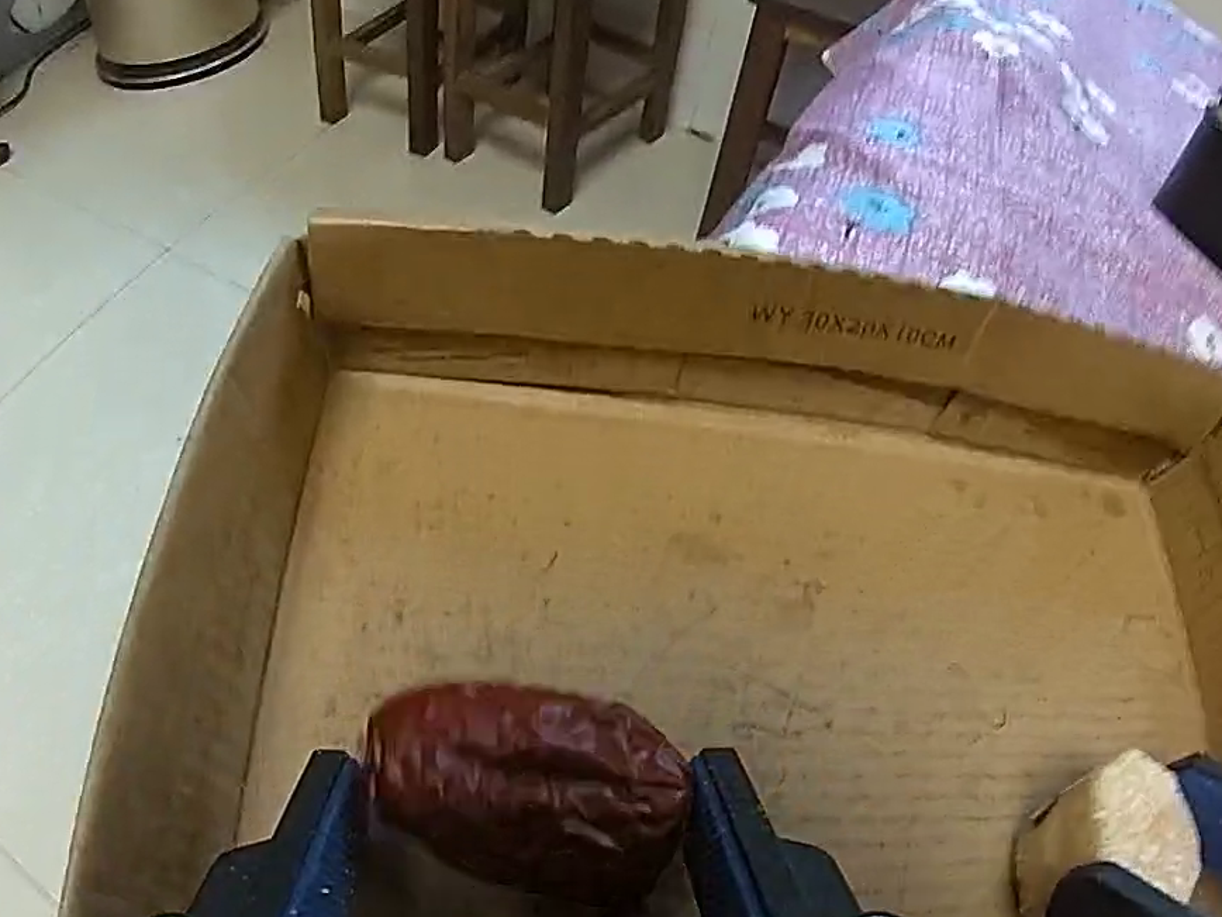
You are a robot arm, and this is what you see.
Going straight from the wrinkled red date @ (537, 790) to the cardboard tray @ (920, 548) covers 10 cm.
In the real world, the longest dimension of the wrinkled red date @ (537, 790) is about 4 cm.
